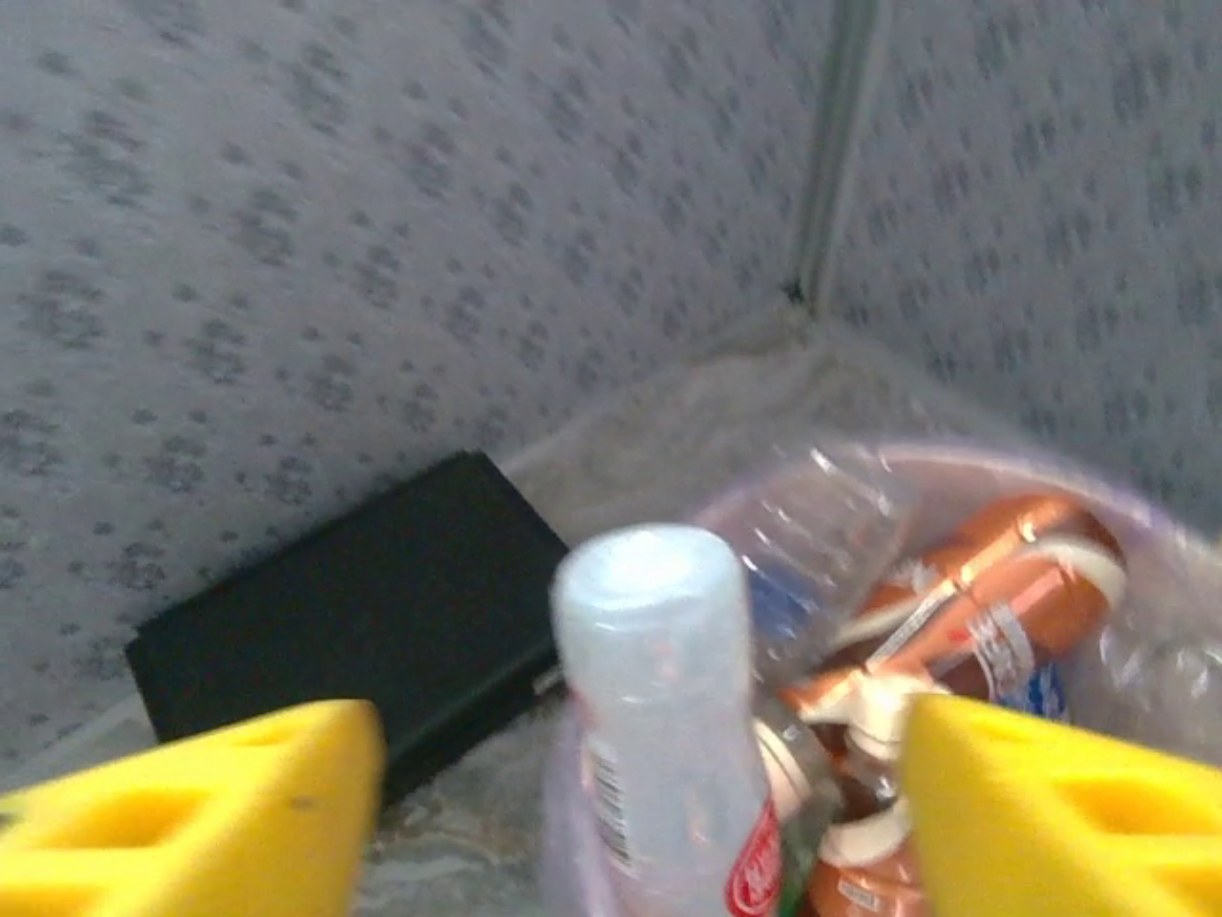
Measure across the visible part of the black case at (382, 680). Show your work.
Physical size ≈ 20.5 cm
Edges: (305, 537), (433, 775)
Apparent size = √((433 − 305)² + (775 − 537)²) = 270 px
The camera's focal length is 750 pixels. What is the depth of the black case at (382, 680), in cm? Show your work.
Distance = focal length × physical size ÷ apparent size = 750 × 20.5 ÷ 270 = 56.9 cm
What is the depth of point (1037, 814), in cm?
6.3
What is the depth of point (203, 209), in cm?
42.1
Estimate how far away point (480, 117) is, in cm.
50.5
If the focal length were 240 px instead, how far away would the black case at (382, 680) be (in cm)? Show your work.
Distance = focal length × physical size ÷ apparent size = 240 × 20.5 ÷ 270 = 18.2 cm
